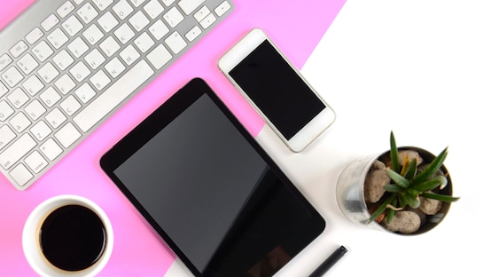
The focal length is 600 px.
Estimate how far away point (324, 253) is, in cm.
62.1
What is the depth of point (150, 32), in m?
0.600
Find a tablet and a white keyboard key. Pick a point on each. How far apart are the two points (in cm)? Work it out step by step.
Tablet: pixel (212, 193), depth ~ 60.7 cm
White keyboard key: pixel (113, 96), depth ~ 60.2 cm
Offset in the image plane ~ 13.8 cm
Depth offset = 60.7 - 60.2 = 0.5 cm
Straight-line distance = sqrt(offset in the image plane**2 + depth offset**2) = sqrt(13.8**2 + 0.5**2) = 13.8 cm
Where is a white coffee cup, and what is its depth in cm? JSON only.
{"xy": [37, 249], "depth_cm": 55.5}
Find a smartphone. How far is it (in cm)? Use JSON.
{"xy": [276, 90], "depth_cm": 60.0}
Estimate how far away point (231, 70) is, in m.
0.607
